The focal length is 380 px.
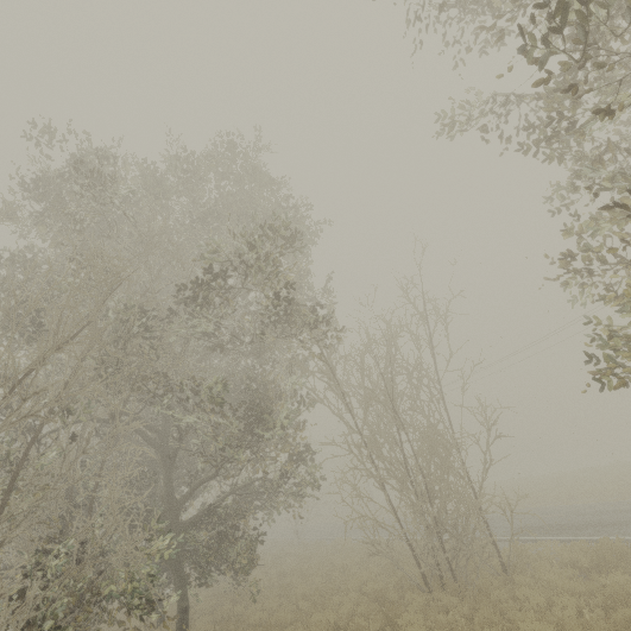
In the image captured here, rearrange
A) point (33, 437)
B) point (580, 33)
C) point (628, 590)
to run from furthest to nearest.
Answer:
point (628, 590) → point (33, 437) → point (580, 33)

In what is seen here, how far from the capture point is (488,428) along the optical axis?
12655 millimetres

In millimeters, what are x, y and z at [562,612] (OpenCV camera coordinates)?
(5405, 6537, 8193)

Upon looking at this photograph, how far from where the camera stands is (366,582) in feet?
43.1

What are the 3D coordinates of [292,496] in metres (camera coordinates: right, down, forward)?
(-0.88, 6.80, 13.87)

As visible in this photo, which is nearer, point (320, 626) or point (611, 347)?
point (611, 347)

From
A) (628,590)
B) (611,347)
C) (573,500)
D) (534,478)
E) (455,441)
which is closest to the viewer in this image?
(611,347)

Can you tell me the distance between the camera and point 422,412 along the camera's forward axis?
45.6 feet

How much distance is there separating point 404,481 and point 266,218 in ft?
37.4

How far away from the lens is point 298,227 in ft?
52.0

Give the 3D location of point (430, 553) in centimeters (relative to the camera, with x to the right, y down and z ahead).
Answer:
(336, 701, 1093)

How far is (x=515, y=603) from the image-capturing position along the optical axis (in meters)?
9.62

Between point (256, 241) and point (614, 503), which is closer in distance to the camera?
point (256, 241)

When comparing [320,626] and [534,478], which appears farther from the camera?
[534,478]

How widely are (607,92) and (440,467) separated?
1060cm

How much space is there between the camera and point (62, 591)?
7.31 meters

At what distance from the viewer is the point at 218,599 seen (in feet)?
53.2

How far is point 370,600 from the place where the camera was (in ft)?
37.3

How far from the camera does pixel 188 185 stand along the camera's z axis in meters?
13.1

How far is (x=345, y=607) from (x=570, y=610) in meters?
6.03

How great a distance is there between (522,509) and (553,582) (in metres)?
15.4
